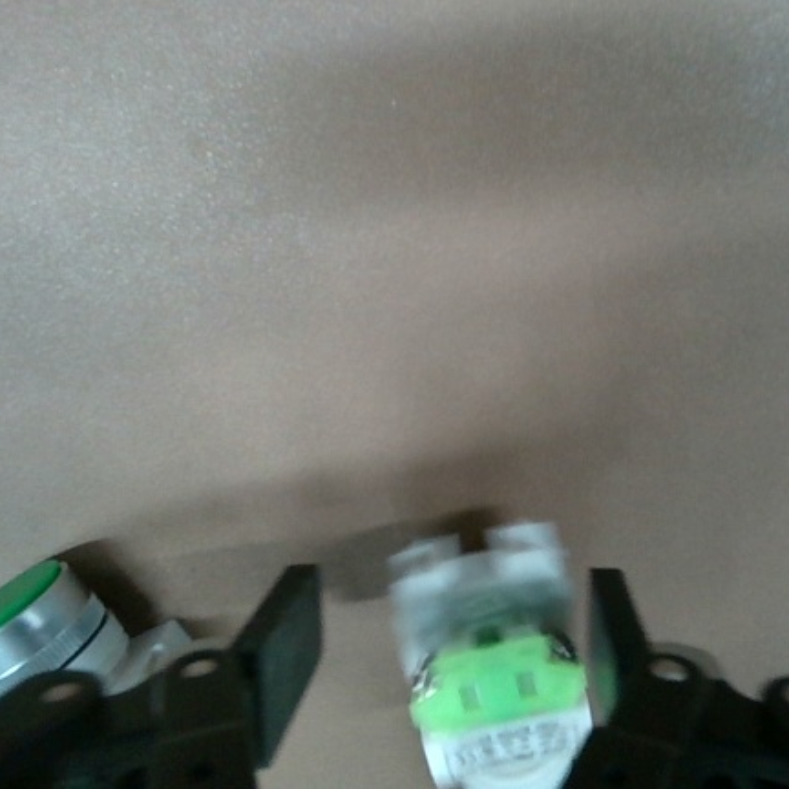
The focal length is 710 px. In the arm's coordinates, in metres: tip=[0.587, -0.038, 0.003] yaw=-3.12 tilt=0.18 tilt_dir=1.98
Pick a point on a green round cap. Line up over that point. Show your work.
Green round cap: at (2, 603)
Where the gripper would land: (452, 626)
Offset right in the image ~ -0.095 m
Offset up in the image ~ 0.016 m
Image right, in the arm's axes = (cos(yaw), sin(yaw)) = (cos(-3.12), sin(-3.12)) = (-1.000, -0.022)
Image up, in the arm's axes = (-sin(yaw), cos(yaw)) = (0.022, -1.000)
Move = offset right * image right + offset up * image up = -0.095 * (-1.000, -0.022) + 0.016 * (0.022, -1.000) = (0.095, -0.014) m
New position = tip + move = (0.587, -0.038) + (0.095, -0.014) = (0.682, -0.052) m
Distance to move = sqrt(0.095**2 + (-0.014)**2) = 0.096 m
Lined up before the move (within 0.02 m)? 0.096 >= 0.02, so no
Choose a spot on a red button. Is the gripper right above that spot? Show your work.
Red button: at (488, 669)
Where the gripper would land: (452, 626)
Offset right in the image ~ 0.007 m
Offset up in the image ~ 0.001 m
Image right, in the arm's axes = (cos(yaw), sin(yaw)) = (cos(-3.12), sin(-3.12)) = (-1.000, -0.022)
Image up, in the arm's axes = (-sin(yaw), cos(yaw)) = (0.022, -1.000)
Move = offset right * image right + offset up * image up = 0.007 * (-1.000, -0.022) + 0.001 * (0.022, -1.000) = (-0.007, -0.001) m
New position = tip + move = (0.587, -0.038) + (-0.007, -0.001) = (0.580, -0.039) m
Distance to move = sqrt((-0.007)**2 + (-0.001)**2) = 0.007 m
Lined up (within 0.02 m)? 0.007 < 0.02, so yes
